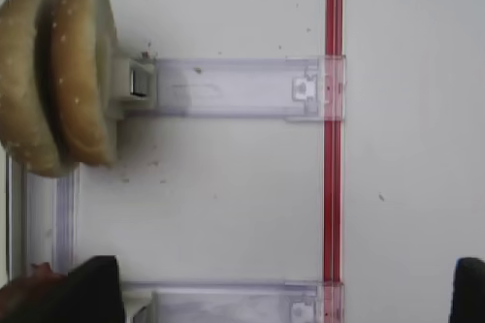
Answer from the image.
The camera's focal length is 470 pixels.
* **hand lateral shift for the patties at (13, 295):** Left: 13.5 centimeters
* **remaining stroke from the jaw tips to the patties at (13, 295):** 9.7 centimeters
